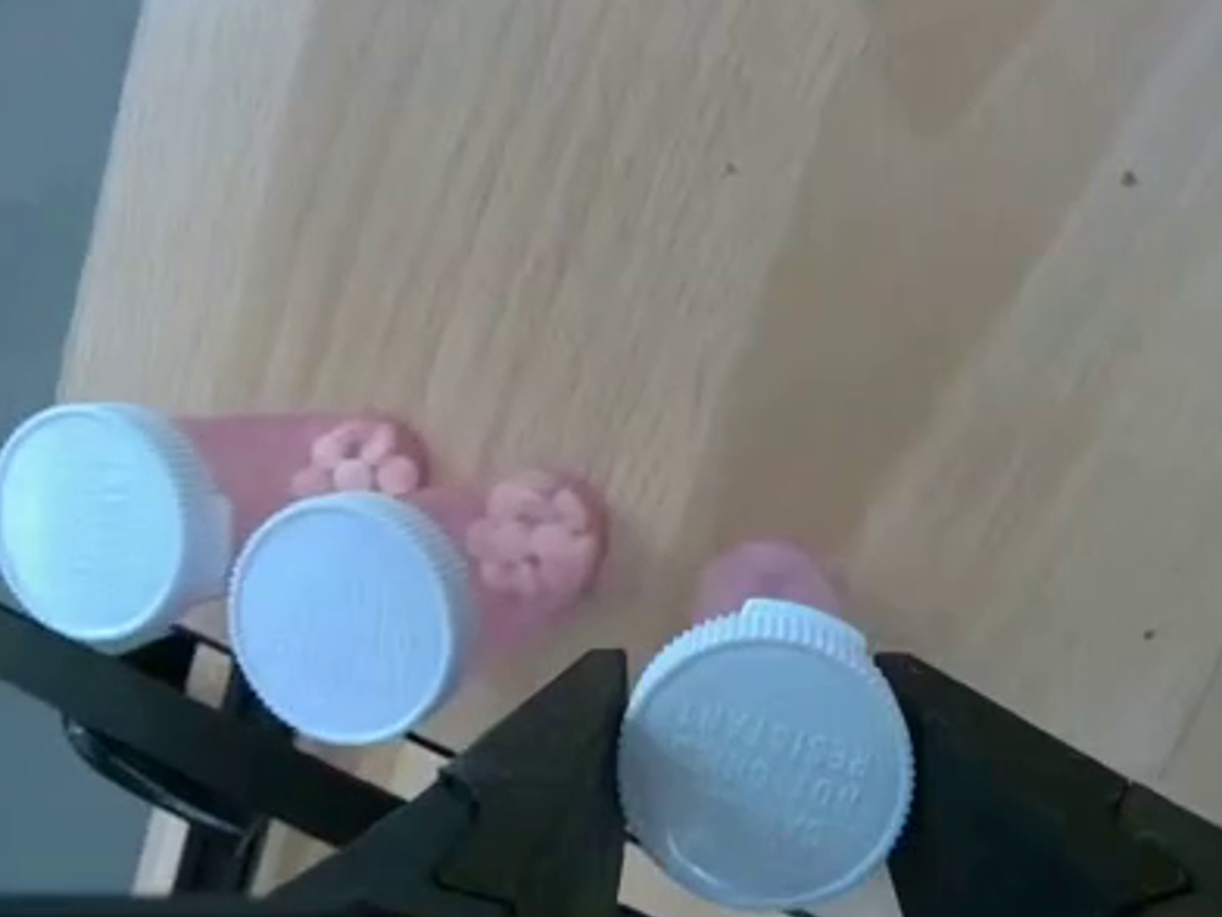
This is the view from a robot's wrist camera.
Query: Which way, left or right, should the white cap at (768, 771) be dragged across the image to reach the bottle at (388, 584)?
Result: left
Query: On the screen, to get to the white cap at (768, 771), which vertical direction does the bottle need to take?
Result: down
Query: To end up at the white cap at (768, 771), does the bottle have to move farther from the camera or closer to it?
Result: closer
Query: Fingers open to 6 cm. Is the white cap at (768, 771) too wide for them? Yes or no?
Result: no
